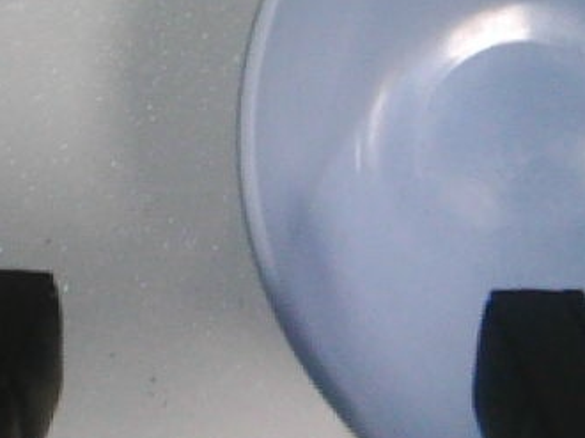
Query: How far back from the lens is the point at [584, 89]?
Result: About 8.1 inches.
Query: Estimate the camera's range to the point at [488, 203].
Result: About 8.0 inches.
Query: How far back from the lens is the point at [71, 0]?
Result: About 7.9 inches.
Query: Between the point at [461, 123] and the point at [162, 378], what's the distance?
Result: About 3.6 inches.
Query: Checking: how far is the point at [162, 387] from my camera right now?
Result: About 7.9 inches.
